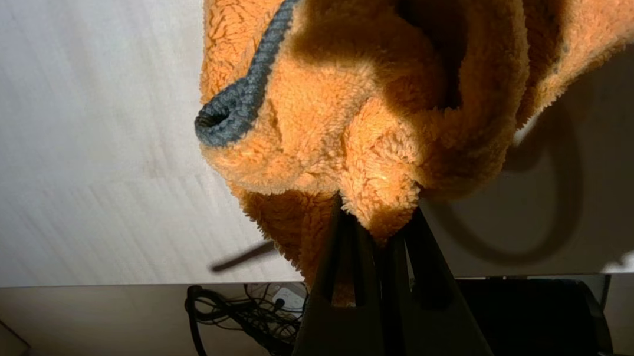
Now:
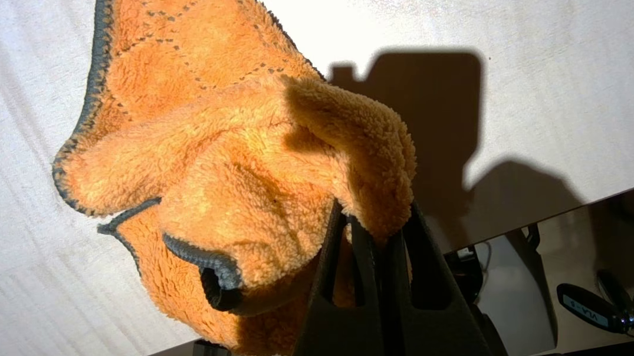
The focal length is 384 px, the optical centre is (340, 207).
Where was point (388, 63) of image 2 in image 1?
out of view
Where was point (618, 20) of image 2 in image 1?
out of view
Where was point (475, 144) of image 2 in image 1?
out of view
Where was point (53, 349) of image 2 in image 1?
[217, 250]
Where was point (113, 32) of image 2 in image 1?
out of view
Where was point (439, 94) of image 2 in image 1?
out of view
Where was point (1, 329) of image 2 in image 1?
[173, 220]
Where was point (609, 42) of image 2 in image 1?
out of view
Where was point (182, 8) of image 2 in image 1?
out of view
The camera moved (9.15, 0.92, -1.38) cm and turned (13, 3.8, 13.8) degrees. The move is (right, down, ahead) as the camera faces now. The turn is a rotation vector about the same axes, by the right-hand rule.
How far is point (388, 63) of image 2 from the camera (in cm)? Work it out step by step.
In image 1: out of view, so can't triangulate
Depth ≈ 16.9 cm
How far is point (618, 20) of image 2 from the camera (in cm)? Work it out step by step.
In image 1: out of view, so can't triangulate
Depth ≈ 16.5 cm
